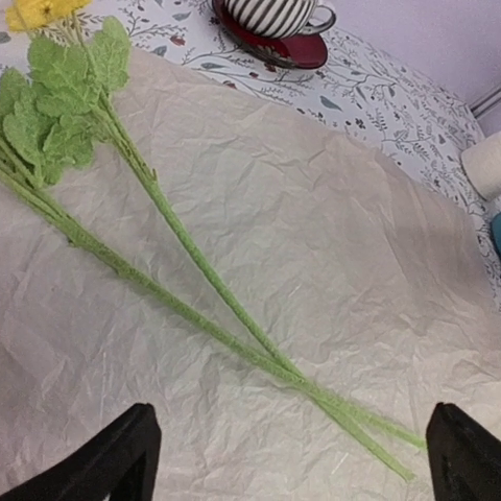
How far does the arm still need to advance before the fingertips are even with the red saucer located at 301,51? Estimated 38.1 centimetres.
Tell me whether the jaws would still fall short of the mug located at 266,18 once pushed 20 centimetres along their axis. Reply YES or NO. YES.
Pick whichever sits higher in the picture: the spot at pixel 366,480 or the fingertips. In the picture, the fingertips appear higher than the spot at pixel 366,480.
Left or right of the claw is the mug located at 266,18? Left for the mug located at 266,18.
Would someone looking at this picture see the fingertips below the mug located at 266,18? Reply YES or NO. YES.
